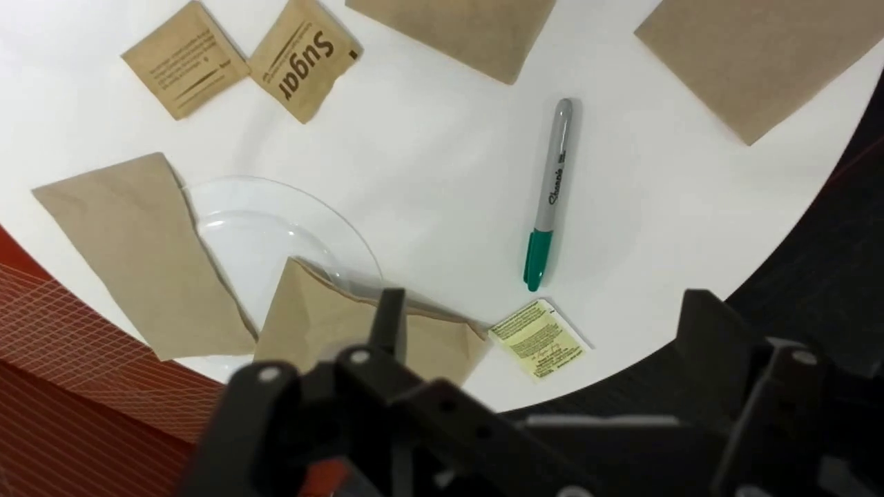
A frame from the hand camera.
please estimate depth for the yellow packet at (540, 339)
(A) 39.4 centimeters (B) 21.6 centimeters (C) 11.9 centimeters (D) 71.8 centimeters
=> (A)
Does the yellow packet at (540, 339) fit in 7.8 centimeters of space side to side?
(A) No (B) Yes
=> (B)
